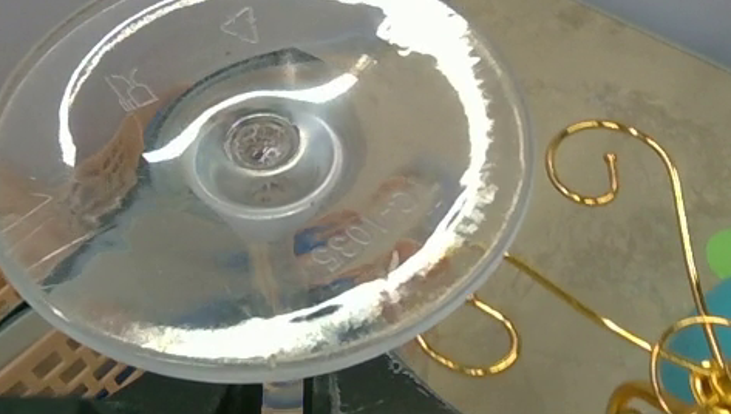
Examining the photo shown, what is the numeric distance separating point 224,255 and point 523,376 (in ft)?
1.840

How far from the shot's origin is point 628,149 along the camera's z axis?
2.474 ft

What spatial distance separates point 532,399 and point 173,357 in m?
0.563

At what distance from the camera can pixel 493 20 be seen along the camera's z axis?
2.934ft

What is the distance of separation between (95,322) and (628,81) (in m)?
0.847

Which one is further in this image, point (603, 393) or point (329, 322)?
point (603, 393)

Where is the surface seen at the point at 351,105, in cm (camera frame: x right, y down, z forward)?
(-0.2, -1.4, 8.8)

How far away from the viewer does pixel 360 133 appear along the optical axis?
8.6 centimetres

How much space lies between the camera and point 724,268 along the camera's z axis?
658 millimetres

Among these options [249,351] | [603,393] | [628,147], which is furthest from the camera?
[628,147]

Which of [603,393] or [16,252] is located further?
[603,393]

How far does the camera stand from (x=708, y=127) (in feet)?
2.534

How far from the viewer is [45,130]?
8.0 centimetres

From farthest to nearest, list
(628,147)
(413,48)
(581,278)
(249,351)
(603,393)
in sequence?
(628,147), (581,278), (603,393), (413,48), (249,351)

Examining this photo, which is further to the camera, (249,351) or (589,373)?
(589,373)

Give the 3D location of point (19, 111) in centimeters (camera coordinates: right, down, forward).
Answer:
(-4.3, -1.2, 8.0)

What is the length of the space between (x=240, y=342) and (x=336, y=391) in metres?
0.021

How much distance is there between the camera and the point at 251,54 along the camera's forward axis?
0.091 m

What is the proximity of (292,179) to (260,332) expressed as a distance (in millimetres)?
21

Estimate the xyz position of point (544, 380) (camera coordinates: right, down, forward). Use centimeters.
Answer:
(15.6, 15.1, 59.4)

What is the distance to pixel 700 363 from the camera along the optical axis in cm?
26.7

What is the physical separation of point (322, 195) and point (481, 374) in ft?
1.786

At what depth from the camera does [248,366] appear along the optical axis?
0.067 m
